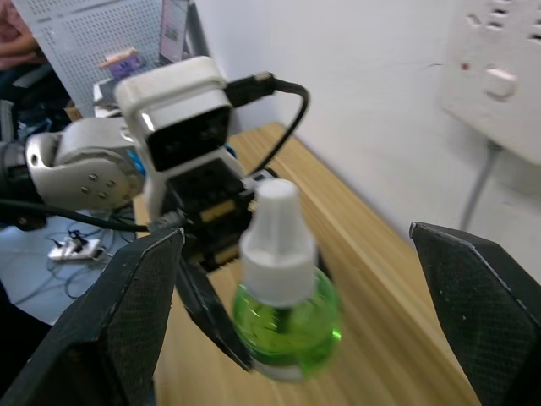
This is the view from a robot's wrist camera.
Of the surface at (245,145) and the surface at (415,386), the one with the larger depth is the surface at (245,145).
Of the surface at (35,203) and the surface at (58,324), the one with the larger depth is the surface at (35,203).
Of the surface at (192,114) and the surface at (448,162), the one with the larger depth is the surface at (448,162).
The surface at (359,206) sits 41.9cm from the camera.
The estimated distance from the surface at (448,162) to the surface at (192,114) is 22.8cm.
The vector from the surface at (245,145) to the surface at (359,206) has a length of 26.7cm.
